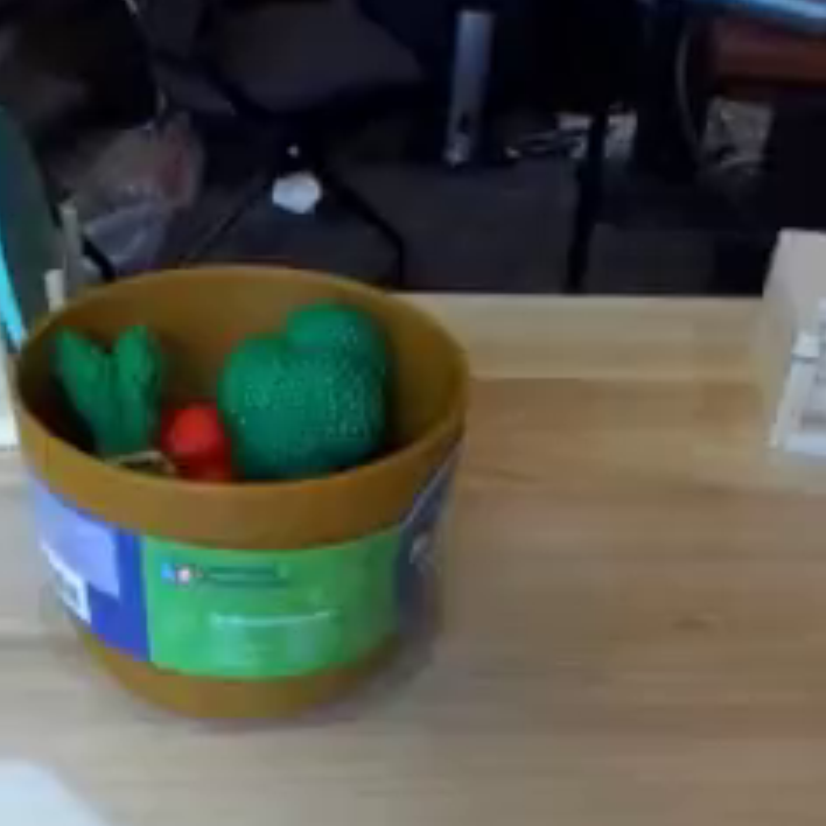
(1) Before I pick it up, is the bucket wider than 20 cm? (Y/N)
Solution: N
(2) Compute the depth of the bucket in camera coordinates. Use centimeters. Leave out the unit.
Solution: 35.8
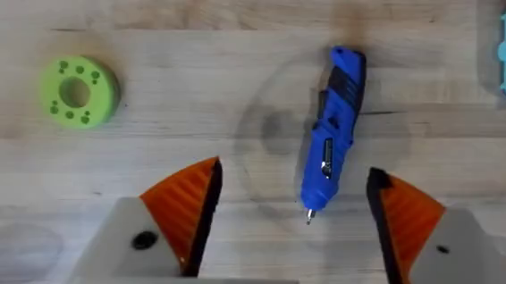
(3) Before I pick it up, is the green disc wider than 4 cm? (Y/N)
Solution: Y
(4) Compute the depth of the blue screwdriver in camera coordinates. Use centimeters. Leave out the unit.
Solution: 38.8
